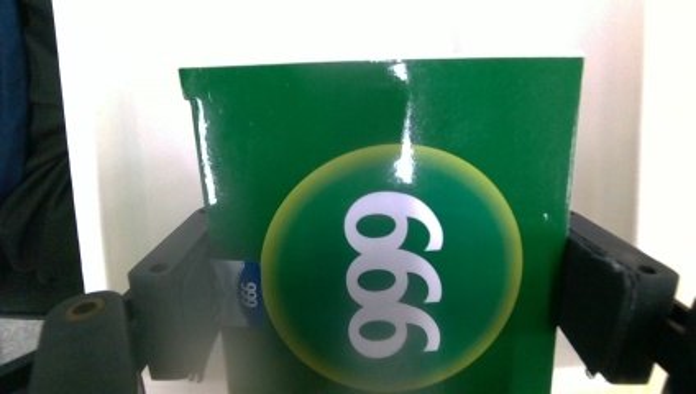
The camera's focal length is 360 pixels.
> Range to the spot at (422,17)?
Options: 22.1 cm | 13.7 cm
22.1 cm
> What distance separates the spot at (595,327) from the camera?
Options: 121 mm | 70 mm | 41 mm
70 mm
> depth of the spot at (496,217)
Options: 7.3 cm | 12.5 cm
7.3 cm
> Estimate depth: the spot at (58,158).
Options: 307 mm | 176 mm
307 mm
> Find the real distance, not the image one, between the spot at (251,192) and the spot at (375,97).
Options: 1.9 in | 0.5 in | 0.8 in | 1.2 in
1.2 in
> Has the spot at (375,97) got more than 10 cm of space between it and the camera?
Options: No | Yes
No
